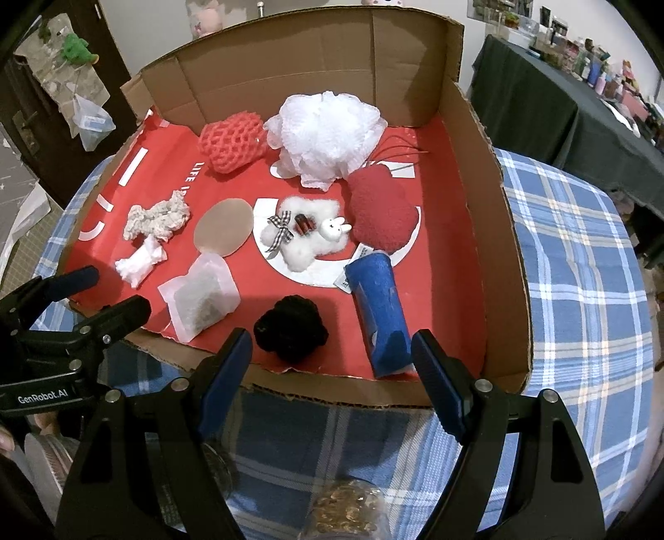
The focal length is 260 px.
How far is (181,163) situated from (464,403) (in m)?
0.347

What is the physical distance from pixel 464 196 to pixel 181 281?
0.216 metres

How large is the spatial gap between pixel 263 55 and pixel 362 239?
21.2cm

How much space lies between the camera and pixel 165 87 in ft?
0.691

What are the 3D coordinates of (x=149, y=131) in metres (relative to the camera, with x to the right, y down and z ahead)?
(-0.233, -0.173, 0.237)

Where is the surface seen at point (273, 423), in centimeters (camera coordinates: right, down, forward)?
(-3.5, 9.8, 13.4)

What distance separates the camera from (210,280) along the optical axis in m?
0.169

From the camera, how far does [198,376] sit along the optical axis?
0.073m

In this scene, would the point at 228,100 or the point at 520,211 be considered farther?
the point at 228,100

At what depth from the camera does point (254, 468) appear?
121 mm

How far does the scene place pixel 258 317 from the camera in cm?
16.6

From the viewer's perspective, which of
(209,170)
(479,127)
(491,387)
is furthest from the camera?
(209,170)

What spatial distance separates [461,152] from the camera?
0.539ft

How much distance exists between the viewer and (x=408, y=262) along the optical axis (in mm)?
174

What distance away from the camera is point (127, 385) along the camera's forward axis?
148 millimetres

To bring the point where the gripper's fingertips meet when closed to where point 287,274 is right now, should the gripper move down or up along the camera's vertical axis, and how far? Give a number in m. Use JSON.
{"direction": "up", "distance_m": 0.030}

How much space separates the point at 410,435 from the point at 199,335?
15.1 centimetres

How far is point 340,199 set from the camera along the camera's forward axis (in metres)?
0.206

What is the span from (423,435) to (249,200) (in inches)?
8.85

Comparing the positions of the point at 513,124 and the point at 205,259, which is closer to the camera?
the point at 205,259

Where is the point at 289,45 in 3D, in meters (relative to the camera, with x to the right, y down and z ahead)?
(-0.039, -0.210, 0.177)

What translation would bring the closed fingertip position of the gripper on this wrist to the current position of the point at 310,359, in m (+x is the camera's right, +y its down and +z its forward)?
(-0.013, 0.021, 0.020)

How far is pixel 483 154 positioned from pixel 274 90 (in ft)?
0.721

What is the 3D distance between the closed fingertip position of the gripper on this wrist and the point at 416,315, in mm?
60

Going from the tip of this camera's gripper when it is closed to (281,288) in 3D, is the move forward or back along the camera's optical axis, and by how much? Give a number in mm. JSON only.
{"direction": "forward", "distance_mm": 46}

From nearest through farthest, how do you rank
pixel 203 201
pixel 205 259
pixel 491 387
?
pixel 491 387 < pixel 205 259 < pixel 203 201

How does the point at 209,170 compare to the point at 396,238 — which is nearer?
the point at 396,238
